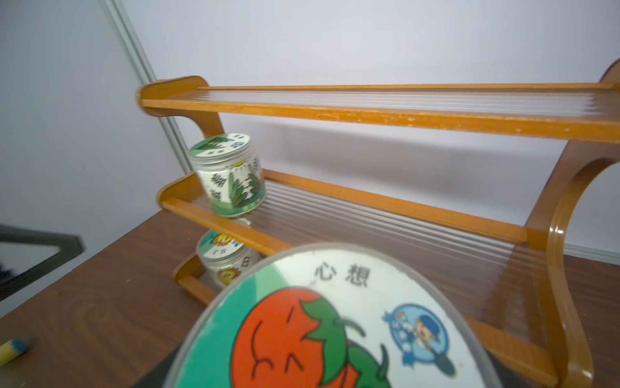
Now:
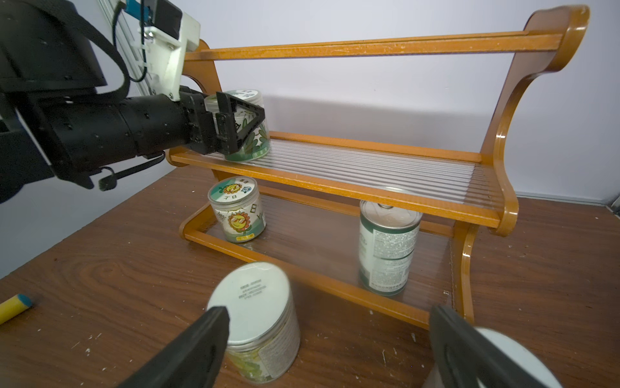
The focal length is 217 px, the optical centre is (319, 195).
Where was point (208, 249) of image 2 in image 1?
[200, 299]
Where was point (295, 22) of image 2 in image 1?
[303, 49]
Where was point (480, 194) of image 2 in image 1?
[526, 310]
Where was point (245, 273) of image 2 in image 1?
hidden
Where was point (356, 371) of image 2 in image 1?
out of view
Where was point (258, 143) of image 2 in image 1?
[248, 195]
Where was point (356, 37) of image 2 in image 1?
[371, 64]
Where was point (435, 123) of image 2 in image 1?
[466, 163]
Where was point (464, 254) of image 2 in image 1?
hidden
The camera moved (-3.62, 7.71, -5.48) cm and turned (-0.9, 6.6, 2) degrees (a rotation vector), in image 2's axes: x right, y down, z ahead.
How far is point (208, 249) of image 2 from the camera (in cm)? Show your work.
In image 1: (200, 299)
Lens distortion: small, but non-square pixels can throw off triangulation
Estimated depth ~ 41.7 cm
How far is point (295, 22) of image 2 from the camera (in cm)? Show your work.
In image 1: (303, 49)
Lens distortion: small, but non-square pixels can throw off triangulation
Estimated depth ~ 45.8 cm
